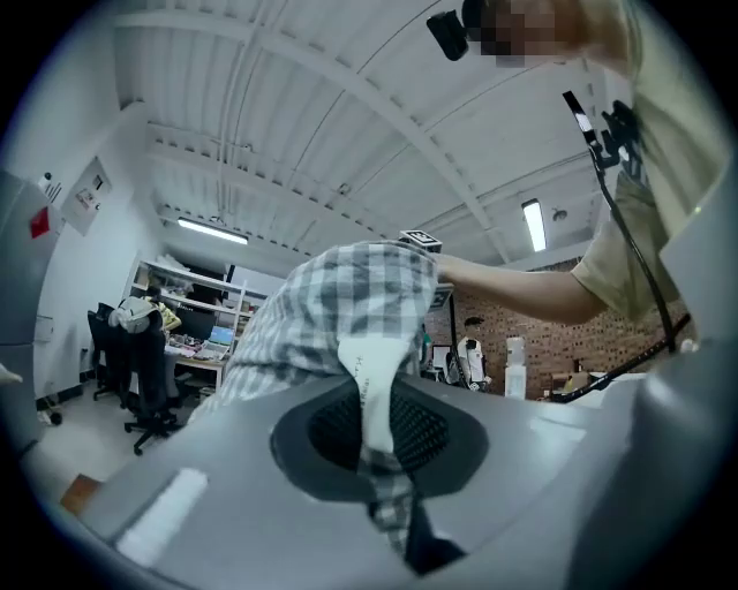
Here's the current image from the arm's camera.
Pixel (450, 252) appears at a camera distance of 361 cm.
